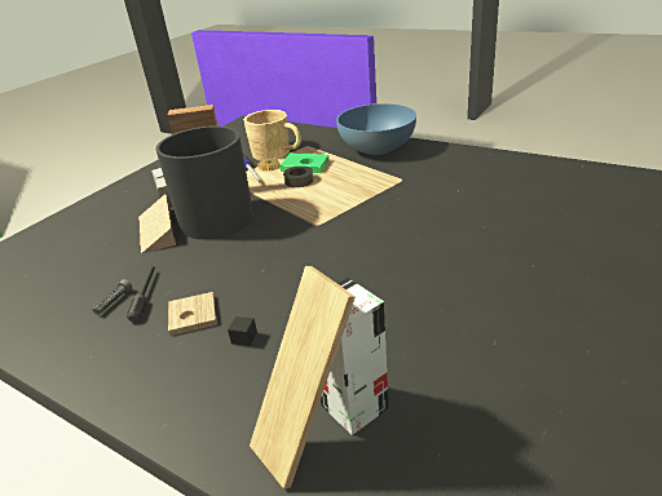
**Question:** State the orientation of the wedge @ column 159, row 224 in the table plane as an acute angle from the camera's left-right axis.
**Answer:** 71 degrees

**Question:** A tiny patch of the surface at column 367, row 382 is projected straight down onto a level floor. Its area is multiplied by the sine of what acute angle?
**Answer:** 0 degrees

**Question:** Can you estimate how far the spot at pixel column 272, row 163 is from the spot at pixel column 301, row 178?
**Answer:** 115 mm

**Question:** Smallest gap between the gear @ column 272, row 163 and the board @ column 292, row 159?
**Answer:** 11 mm

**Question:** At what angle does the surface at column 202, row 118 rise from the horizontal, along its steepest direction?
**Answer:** 89 degrees

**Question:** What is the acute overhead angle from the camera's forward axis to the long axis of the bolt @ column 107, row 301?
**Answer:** 26 degrees

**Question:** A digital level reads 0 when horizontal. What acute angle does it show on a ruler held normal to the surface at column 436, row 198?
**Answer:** 90 degrees

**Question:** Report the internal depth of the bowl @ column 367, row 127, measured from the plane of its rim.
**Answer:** 61 mm

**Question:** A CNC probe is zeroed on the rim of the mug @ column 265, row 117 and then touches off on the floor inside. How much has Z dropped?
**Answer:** 76 mm

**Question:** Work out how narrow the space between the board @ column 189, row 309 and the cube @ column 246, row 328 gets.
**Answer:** 33 mm

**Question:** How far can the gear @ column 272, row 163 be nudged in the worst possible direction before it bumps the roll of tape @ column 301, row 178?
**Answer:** 52 mm

